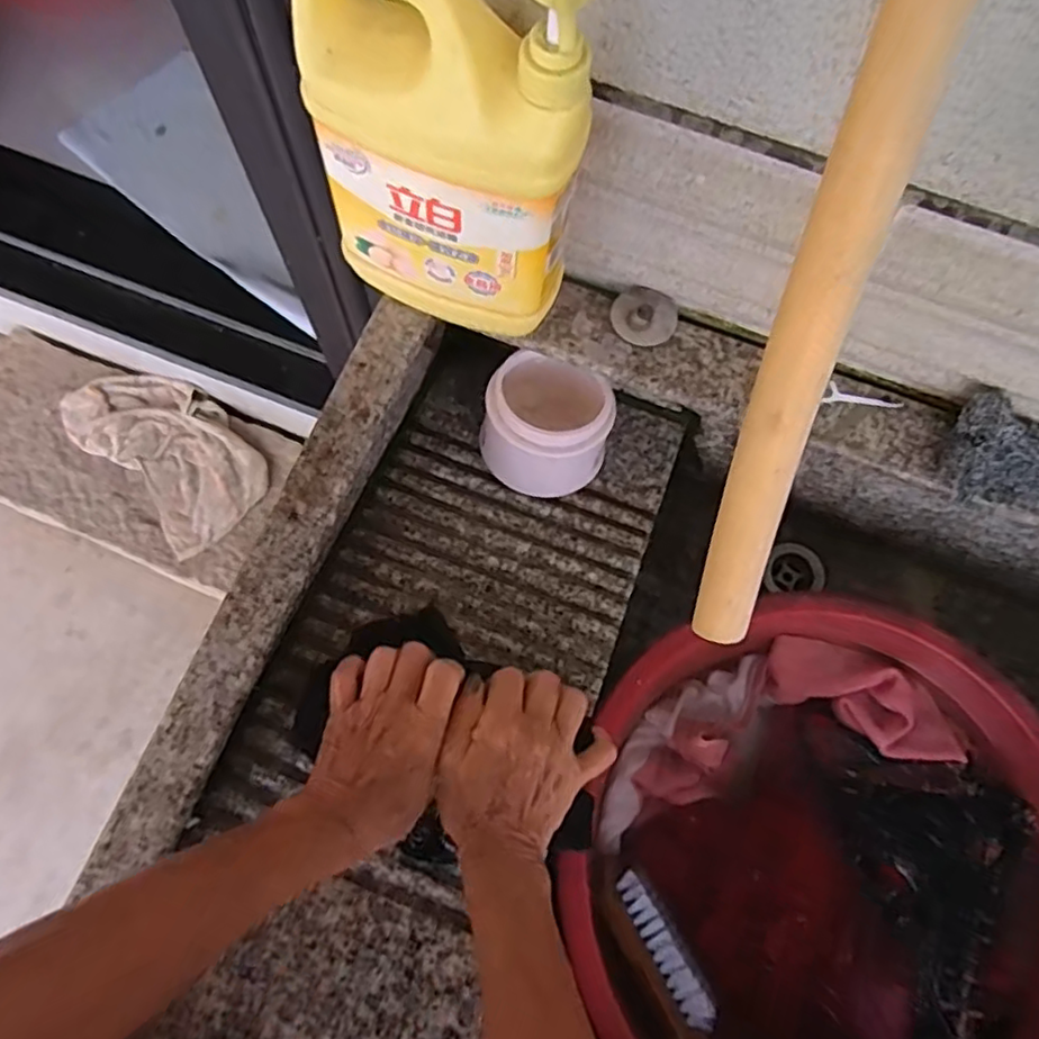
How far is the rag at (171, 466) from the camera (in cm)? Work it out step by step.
Opposite edges: (98, 378), (232, 530)
Real span ≈ 32.4 cm
Span in pixels = √((232 - 98)² + (530 - 378)²) = 203 px
Focal length ≈ 720 px
Distance from the camera = focal length · real span / span in pixels = 720 · 32.4 / 203 = 114.9 cm
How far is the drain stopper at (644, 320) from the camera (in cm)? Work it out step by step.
Opposite edges: (609, 316), (678, 316)
Real span ≈ 4.9 cm
Span in pixels = 678 - 609 = 69 px
Distance from the camera = focal length · real span / span in pixels = 720 · 4.9 / 69 = 51.1 cm
